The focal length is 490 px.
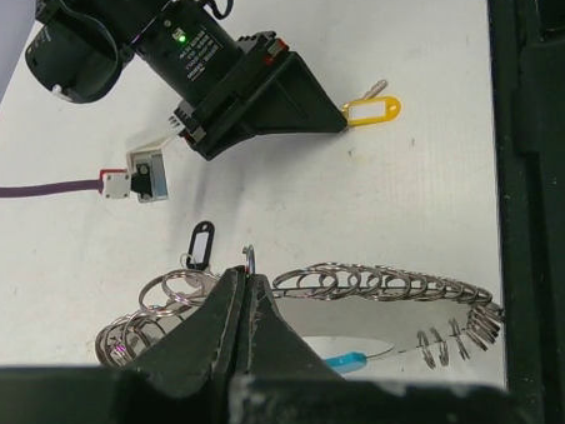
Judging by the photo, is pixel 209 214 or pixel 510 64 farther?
pixel 209 214

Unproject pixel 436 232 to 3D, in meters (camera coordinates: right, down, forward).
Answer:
(0.105, 0.014, 0.339)

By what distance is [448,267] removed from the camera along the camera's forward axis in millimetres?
325

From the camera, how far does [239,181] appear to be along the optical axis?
443 mm

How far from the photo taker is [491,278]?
0.31 meters

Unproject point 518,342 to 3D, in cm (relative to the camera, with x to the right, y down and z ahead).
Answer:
(13.9, 7.7, 29.2)

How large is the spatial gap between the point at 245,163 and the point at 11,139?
16.66 inches

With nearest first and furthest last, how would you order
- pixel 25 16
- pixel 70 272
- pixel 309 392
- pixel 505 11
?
pixel 309 392 → pixel 505 11 → pixel 70 272 → pixel 25 16

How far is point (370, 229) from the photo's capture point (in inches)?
14.31

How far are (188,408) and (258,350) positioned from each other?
0.04m

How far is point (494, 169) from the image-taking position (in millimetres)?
339

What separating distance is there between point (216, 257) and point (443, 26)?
0.878ft

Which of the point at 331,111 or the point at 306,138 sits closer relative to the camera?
the point at 331,111

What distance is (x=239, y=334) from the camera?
9.5 centimetres

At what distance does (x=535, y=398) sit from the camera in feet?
0.90

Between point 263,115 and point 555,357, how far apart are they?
0.25 m

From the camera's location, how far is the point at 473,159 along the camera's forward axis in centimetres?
35.0

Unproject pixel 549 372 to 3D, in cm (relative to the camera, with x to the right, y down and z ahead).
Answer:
(15.0, 9.0, 27.8)

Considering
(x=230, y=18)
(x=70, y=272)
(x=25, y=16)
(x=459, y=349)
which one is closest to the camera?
(x=459, y=349)

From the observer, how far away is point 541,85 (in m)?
0.35

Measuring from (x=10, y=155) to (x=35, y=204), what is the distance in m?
0.13

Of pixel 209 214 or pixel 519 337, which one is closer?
pixel 519 337

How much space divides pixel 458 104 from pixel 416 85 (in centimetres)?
4.0
